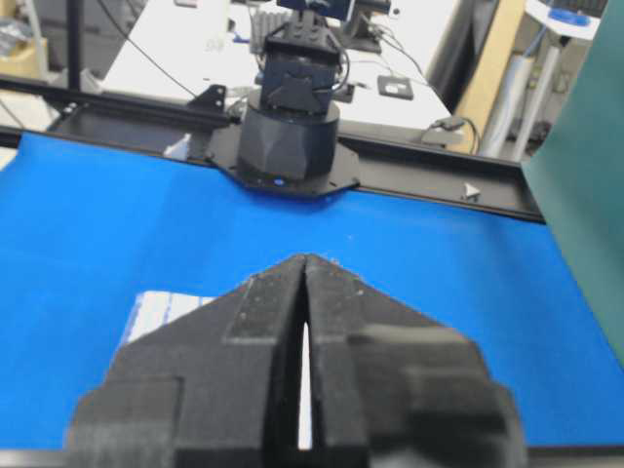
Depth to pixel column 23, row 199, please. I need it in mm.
696 mm
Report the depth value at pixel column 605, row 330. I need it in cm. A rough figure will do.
63 cm
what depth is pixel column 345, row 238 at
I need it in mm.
733 mm
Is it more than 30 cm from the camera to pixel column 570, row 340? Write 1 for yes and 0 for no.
1
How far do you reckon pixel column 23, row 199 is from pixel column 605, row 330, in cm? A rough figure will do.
63 cm
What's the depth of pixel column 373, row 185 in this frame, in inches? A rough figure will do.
34 in
